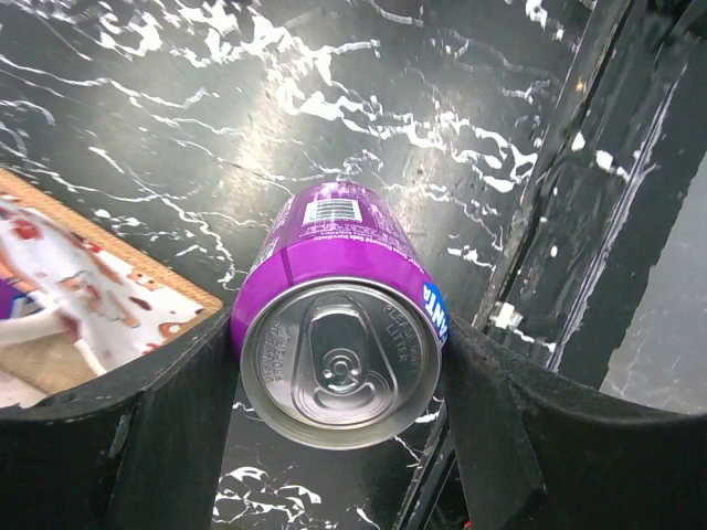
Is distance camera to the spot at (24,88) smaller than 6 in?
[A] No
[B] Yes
A
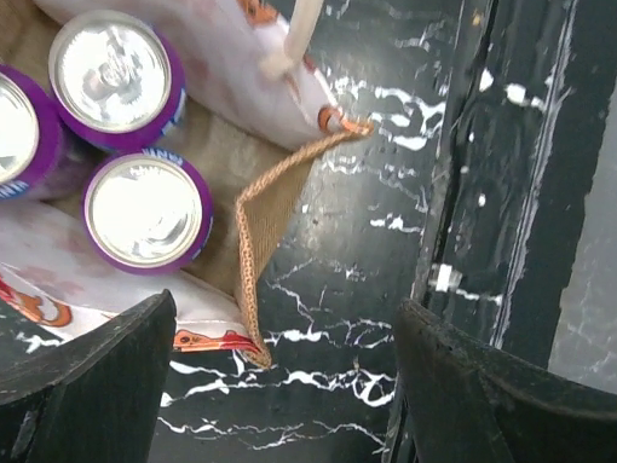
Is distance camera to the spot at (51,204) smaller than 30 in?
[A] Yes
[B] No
A
